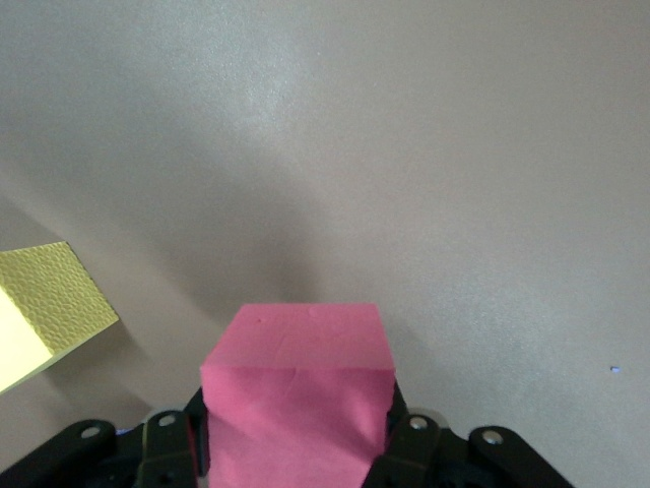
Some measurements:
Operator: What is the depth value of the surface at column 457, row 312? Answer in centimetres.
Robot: about 24.6 centimetres
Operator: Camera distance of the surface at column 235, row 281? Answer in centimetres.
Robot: about 24.5 centimetres
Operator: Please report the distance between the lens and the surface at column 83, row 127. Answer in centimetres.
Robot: about 23.2 centimetres
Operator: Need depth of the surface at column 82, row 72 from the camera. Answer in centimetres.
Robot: about 22.7 centimetres
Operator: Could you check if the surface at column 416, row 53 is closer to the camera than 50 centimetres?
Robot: yep
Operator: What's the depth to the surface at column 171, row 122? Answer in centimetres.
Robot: about 23.0 centimetres
